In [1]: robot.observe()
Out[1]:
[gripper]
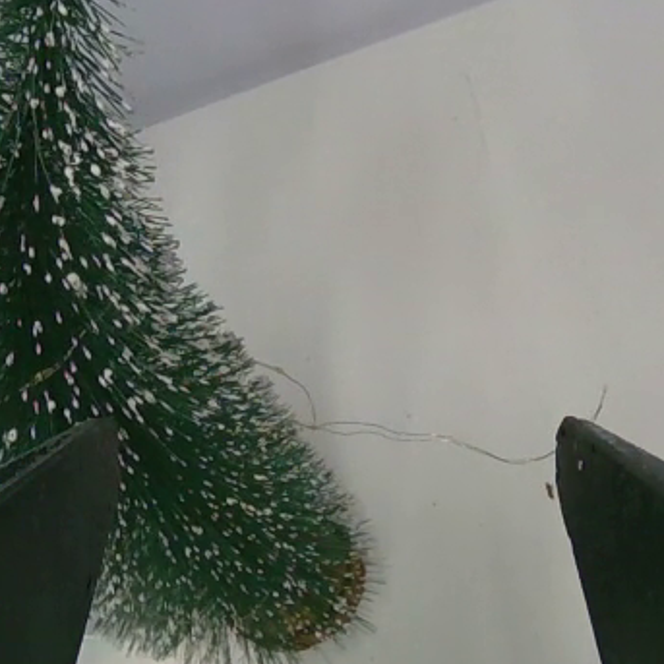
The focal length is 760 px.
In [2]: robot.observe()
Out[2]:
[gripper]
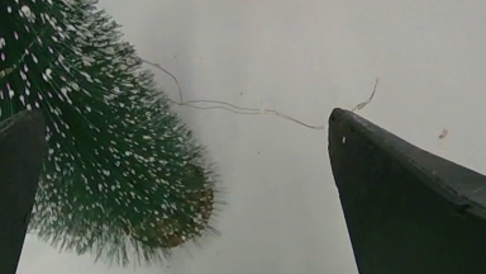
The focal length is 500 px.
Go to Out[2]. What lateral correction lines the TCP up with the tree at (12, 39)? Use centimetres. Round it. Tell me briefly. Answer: 6 centimeters left, approximately.
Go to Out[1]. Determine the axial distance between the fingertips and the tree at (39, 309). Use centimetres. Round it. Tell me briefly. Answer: 3 centimeters or so.
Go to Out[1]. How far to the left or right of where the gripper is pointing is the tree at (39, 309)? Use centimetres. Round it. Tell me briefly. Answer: It's 6 centimeters left.
